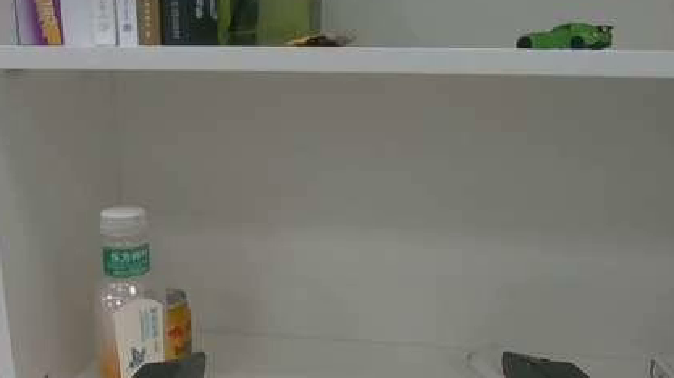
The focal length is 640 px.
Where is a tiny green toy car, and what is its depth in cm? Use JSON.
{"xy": [576, 33], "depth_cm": 53.8}
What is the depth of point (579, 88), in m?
0.670
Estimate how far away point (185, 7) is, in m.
0.529
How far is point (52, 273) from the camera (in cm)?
63.1
